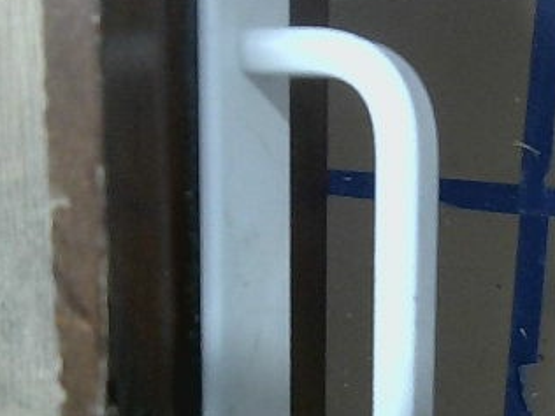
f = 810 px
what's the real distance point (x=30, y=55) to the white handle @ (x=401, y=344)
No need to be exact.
Around 117 millimeters
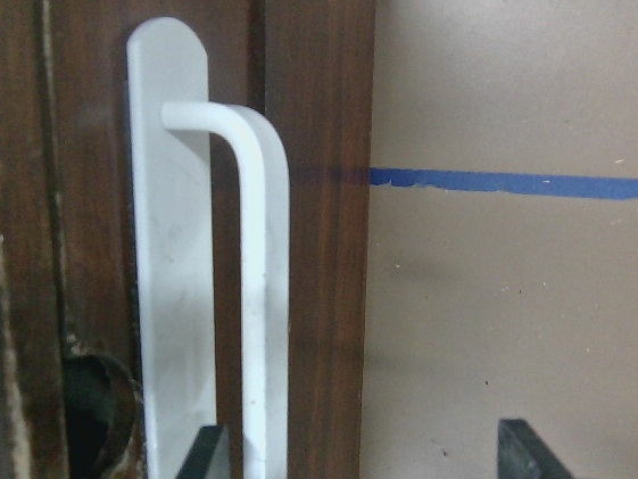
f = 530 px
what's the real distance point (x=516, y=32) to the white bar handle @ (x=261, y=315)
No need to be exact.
Around 196 millimeters
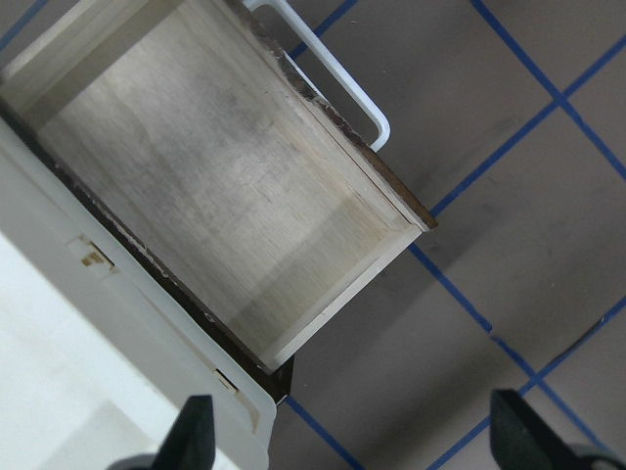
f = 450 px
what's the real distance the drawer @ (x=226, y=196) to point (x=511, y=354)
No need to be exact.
Around 393 millimeters
